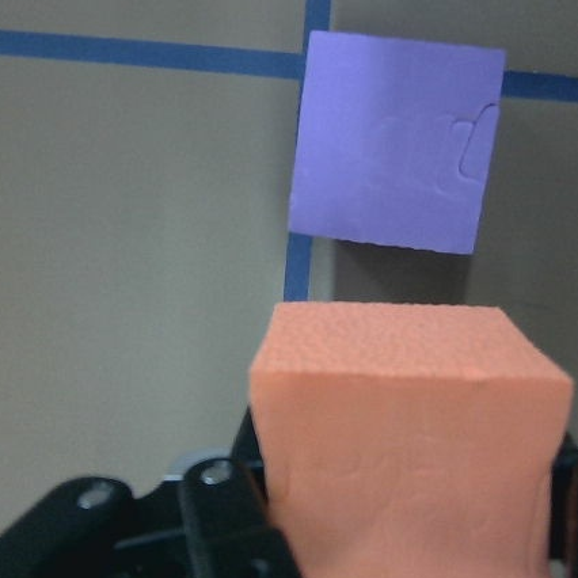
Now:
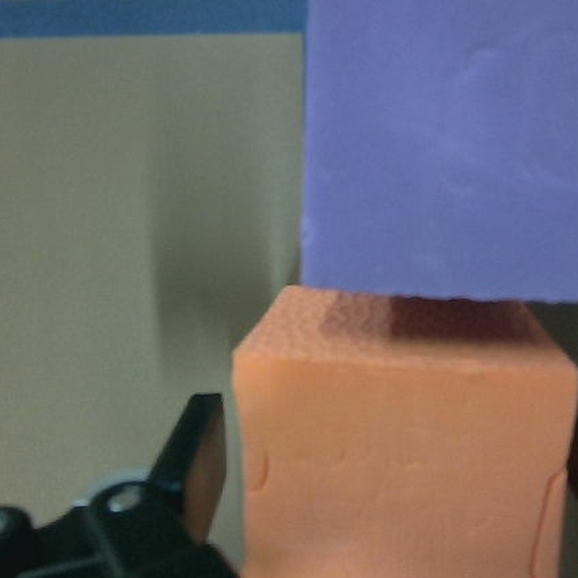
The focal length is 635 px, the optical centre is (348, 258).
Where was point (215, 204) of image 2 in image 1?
[235, 182]
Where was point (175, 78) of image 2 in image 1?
[217, 99]
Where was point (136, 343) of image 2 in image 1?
[175, 269]
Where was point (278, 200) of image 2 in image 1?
[277, 183]
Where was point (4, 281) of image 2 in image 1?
[91, 221]
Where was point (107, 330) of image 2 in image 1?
[157, 258]
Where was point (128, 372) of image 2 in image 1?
[168, 287]
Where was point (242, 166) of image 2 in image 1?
[255, 159]
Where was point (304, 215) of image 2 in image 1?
[292, 192]
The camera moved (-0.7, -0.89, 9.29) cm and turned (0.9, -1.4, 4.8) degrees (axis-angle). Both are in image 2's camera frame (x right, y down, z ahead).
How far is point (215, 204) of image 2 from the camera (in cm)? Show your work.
In image 1: (235, 182)
Lens distortion: small
Without the rotation = (235, 182) rotated by (-0.9, 1.4, -4.8) degrees = (246, 201)
Shift in x = 246 - 215 = 31 px
Pixels from centre = 246 - 348 = -102 px
Depth = (focal length · move right - pixels from centre · move ahead) / shift = (635 · (-0.7) - (-102) · 9.29) / 31 = (-444.5 - (-947.58)) / 31 = 503.08 / 31 = 16.2 cm
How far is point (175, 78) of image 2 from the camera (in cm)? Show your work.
In image 1: (217, 99)
Lens distortion: small
Without the rotation = (217, 99) rotated by (-0.9, 1.4, -4.8) degrees = (221, 121)
Shift in x = 221 - 175 = 46 px
Pixels from centre = 221 - 348 = -127 px
Depth = (focal length · move right - pixels from centre · move ahead) / shift = (635 · (-0.7) - (-127) · 9.29) / 46 = (-444.5 - (-1179.83)) / 46 = 735.33 / 46 = 16.0 cm
